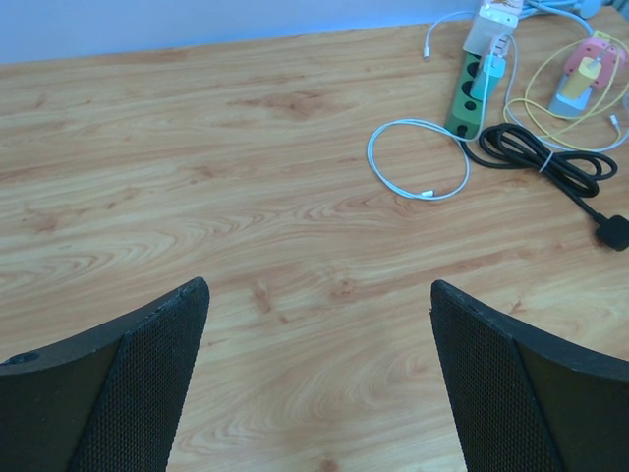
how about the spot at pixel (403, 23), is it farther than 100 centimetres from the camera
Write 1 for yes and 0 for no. 0
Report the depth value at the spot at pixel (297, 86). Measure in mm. It's 558 millimetres away.
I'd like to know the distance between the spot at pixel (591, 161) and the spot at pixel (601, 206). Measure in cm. The distance is about 6 centimetres.
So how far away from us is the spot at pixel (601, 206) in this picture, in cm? Looks like 51 centimetres.
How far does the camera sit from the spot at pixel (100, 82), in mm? The camera is 526 millimetres from the spot at pixel (100, 82).
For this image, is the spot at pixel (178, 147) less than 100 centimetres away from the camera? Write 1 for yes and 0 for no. 1
